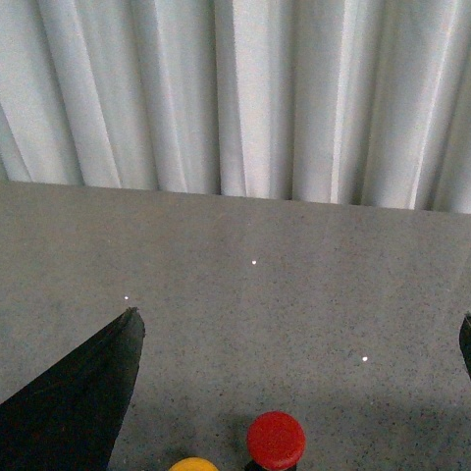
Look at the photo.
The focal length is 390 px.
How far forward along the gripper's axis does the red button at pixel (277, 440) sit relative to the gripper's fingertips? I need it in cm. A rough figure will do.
7 centimetres
